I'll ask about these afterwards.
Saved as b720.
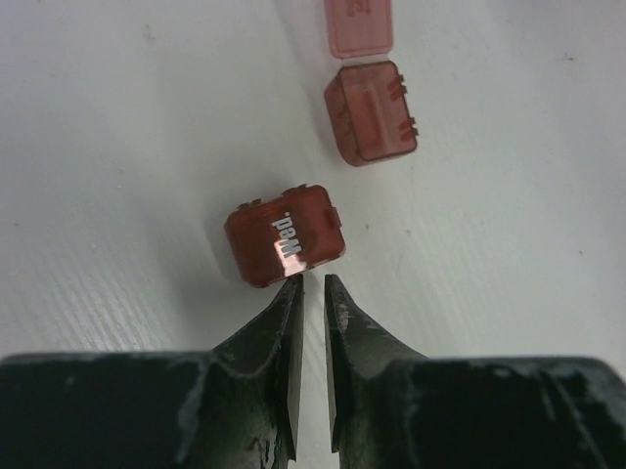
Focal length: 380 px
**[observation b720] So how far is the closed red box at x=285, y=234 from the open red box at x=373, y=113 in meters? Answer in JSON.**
{"result_m": 0.06}

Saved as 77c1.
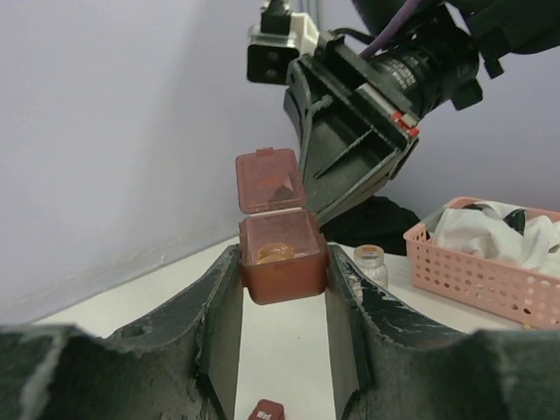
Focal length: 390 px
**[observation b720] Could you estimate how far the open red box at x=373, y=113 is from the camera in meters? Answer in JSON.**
{"result_m": 0.15}

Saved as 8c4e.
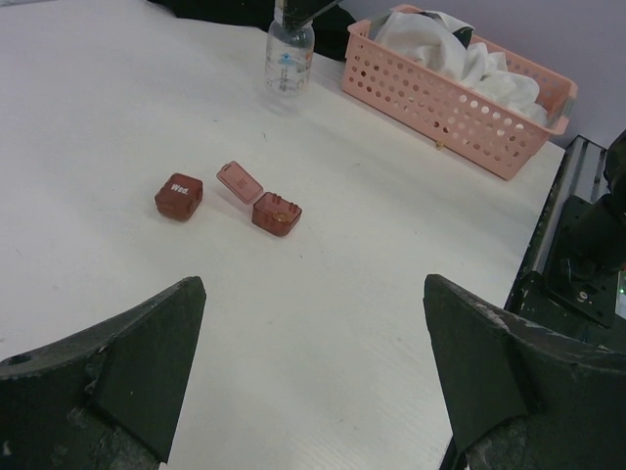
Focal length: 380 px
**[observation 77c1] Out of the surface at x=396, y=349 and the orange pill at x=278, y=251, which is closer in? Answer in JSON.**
{"result": "surface at x=396, y=349"}

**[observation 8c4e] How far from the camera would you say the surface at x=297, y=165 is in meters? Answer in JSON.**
{"result_m": 0.42}

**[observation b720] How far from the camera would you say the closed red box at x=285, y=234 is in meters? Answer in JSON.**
{"result_m": 0.13}

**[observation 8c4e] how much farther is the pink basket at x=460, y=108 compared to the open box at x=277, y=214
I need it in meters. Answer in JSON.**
{"result_m": 0.14}

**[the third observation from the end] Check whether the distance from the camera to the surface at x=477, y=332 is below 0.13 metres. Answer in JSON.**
{"result": false}

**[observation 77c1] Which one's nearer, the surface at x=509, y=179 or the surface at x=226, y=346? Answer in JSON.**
{"result": "surface at x=226, y=346"}

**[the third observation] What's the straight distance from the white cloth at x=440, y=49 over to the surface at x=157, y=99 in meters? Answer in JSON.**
{"result_m": 0.34}

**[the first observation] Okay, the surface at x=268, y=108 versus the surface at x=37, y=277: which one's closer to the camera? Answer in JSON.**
{"result": "surface at x=37, y=277"}

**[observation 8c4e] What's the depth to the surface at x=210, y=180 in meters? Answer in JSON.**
{"result_m": 0.37}

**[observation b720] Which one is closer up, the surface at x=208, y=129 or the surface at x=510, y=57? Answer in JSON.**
{"result": "surface at x=208, y=129"}

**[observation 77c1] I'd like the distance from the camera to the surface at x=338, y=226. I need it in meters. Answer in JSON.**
{"result_m": 0.77}

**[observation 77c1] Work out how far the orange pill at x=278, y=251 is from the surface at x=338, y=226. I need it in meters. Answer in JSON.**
{"result_m": 0.65}

